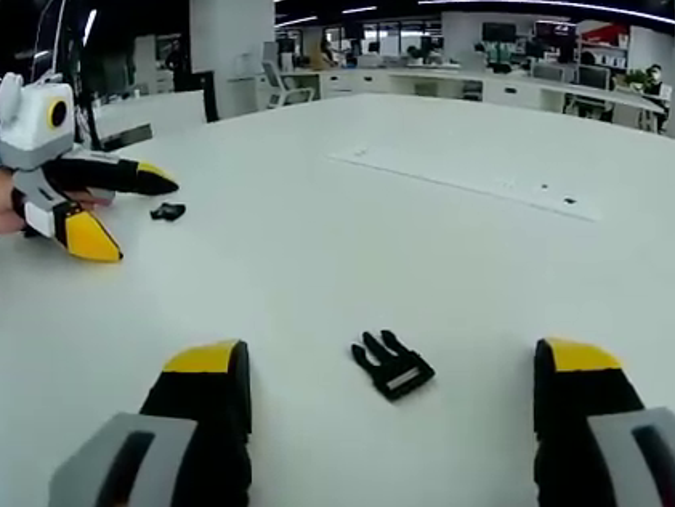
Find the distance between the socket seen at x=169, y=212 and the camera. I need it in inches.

10.0 in.

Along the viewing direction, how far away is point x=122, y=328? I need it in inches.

I'd estimate 5.8 in.

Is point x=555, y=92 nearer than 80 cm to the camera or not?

no

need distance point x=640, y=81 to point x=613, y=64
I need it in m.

Around 0.911 m.

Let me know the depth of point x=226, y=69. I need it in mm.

About 3943 mm from the camera.

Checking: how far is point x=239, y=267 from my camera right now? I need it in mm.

192 mm or so.

